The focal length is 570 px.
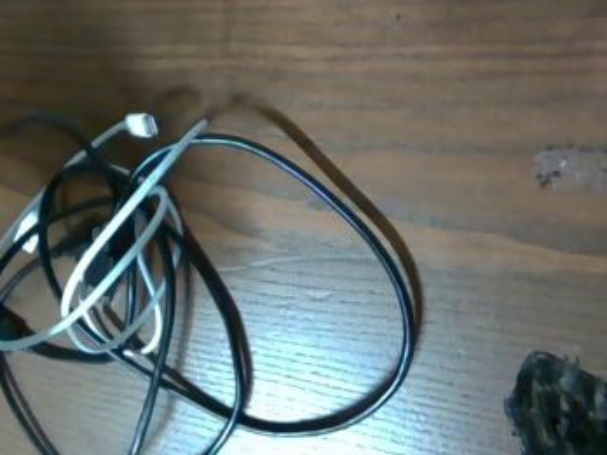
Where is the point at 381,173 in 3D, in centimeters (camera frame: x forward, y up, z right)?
(23.9, 2.2, 3.0)

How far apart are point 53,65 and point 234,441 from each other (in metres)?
0.209

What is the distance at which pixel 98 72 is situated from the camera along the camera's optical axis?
267mm

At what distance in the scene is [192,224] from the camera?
10.35 inches

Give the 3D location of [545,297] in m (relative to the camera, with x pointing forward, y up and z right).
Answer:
(0.230, -0.026, 0.089)

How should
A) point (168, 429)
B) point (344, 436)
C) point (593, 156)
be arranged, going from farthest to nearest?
point (168, 429) → point (344, 436) → point (593, 156)

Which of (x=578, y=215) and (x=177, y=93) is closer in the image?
(x=578, y=215)

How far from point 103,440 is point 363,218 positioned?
181mm

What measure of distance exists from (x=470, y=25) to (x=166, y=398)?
0.705 feet

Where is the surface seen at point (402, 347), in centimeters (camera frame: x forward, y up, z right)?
(24.5, -5.0, 4.0)

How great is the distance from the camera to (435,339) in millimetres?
242

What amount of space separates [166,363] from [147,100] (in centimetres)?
12.9

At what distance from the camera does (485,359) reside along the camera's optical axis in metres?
0.238

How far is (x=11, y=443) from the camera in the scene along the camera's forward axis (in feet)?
1.011

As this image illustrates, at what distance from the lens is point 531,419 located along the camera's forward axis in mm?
96

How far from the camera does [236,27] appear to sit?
0.811 ft

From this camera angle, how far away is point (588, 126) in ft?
0.721

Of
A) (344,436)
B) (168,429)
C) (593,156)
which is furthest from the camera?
(168,429)

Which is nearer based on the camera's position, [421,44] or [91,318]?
[421,44]

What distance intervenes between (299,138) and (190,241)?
0.231 feet

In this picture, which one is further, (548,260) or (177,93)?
(177,93)

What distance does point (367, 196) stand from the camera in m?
0.242
